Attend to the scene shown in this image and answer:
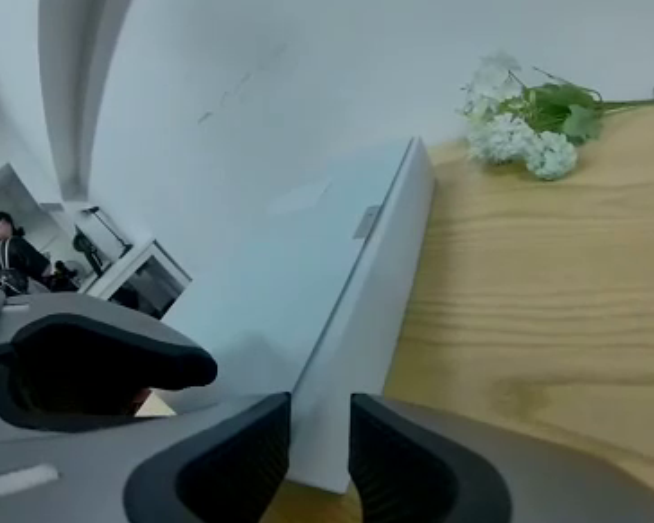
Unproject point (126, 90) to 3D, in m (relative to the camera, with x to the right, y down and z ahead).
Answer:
(-0.578, -0.497, 0.608)

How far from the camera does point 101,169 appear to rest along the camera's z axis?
3.812 ft

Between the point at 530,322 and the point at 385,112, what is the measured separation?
1.169 feet

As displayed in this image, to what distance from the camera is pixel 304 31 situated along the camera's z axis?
1.091 feet

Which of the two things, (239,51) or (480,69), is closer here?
(480,69)

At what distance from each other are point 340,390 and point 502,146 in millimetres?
237

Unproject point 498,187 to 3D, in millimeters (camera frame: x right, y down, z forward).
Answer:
(162, -70, 228)

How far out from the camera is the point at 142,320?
0.12 meters

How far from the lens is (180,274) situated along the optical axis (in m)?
1.58

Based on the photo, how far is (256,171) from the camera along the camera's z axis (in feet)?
2.02

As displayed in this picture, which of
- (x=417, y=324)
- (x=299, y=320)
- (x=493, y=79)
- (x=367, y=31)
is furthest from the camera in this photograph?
(x=367, y=31)

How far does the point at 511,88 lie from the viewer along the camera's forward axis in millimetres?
200

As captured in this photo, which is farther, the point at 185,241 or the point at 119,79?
the point at 185,241

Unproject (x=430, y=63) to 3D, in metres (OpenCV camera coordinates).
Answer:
(0.133, -0.255, 0.296)

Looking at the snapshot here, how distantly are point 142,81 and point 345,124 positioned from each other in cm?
58.0

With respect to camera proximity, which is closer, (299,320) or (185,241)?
(299,320)

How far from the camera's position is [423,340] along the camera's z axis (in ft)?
0.55

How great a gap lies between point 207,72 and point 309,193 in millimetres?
448

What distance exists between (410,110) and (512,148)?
0.20 m

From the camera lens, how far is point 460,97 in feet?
1.01

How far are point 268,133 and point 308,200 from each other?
0.36m

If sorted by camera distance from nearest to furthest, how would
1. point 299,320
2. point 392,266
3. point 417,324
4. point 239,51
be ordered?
point 299,320 < point 392,266 < point 417,324 < point 239,51

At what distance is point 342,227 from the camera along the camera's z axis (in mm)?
171
